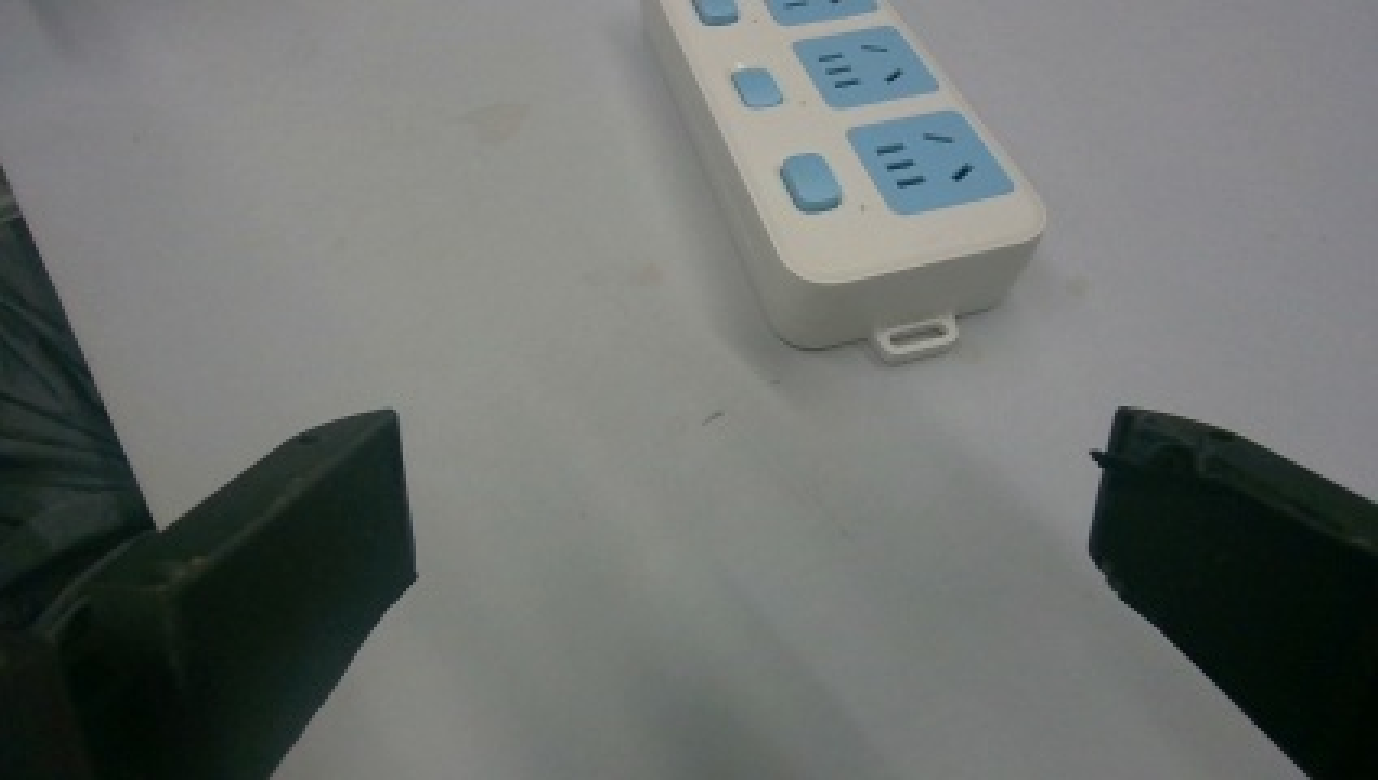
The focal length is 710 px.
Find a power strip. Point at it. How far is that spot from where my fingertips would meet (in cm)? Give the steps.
Where the fingertips would meet: pixel (743, 430), depth: about 11.2 cm
Power strip: pixel (879, 199), depth: about 17.6 cm
Ahead = object depth - fingertip depth = 17.6 - 11.2 = 6.4 cm
Right of the fingertips: about 3.9 cm
Down from the fingertips: about -5.4 cm
Straight-line distance = sqrt(ahead^2 + right^2 + down^2) = sqrt(6.4^2 + 3.9^2 + (-5.4)^2) = 9.2 cm
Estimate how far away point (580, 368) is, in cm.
18.6
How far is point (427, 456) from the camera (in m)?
0.173
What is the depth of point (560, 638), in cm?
15.0
